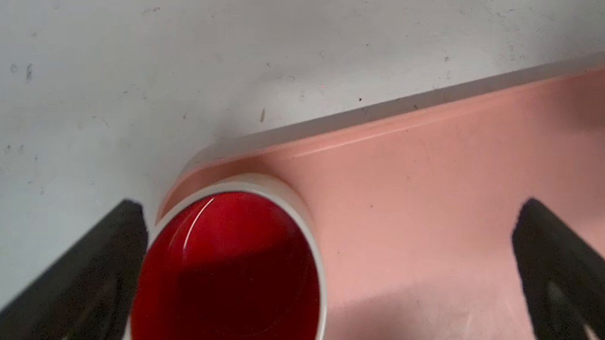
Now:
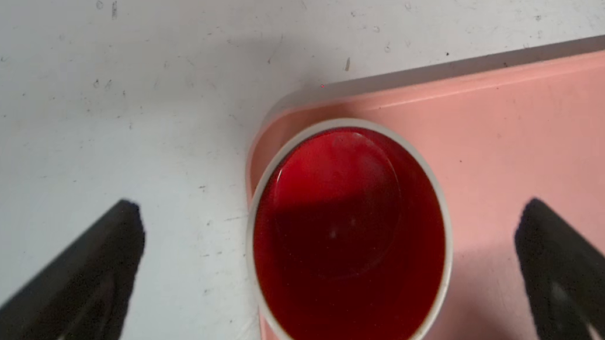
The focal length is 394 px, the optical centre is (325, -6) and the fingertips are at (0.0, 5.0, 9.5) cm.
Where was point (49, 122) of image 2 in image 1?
out of view
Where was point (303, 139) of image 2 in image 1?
[191, 203]
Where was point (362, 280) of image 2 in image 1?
[265, 337]
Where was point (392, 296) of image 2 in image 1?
out of view
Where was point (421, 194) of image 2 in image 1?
[310, 250]
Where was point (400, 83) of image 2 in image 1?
[313, 132]
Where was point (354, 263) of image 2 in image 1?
[260, 318]
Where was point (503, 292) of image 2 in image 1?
[412, 335]
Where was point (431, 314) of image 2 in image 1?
out of view
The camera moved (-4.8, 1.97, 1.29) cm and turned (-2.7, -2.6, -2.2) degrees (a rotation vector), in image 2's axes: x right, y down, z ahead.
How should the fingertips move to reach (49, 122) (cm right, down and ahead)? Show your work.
In image 1: out of view, so can't triangulate
Depth by eye ≈ 24.2 cm
Right of the camera ≈ -17.0 cm
Down from the camera ≈ 7.4 cm
From the fingertips = (right, down, depth) − fingertips = (-17.0, 7.4, 24.2) − (0.0, 5.0, 9.5) = (-17.0, 2.4, 14.7) cm
Between the fingers? no
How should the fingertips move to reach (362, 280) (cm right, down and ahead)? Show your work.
In image 1: (265, 337)
Lens distortion: small
With the camera's turn undone = (265, 337) rotated by (2.7, 2.6, 2.2) degrees = (273, 302)
Disparity in x = 273 − 362 = -89 px
Pixels from centre = 273 − 325 = -52 px
Depth = (focal length × move right − pixels from centre × move ahead) / disparity = (394 × (-4.8) − (-52) × 1.29) / (-89) = (-1891.2 − (-67.08)) / (-89) = -1824.12 / (-89) = 20.5 cm
Right of the camera ≈ 1.9 cm
Down from the camera ≈ 14.0 cm
From the fingertips = (right, down, depth) − fingertips = (1.9, 14.0, 20.5) − (0.0, 5.0, 9.5) = (1.9, 9.0, 11.0) cm
Between the fingers? no
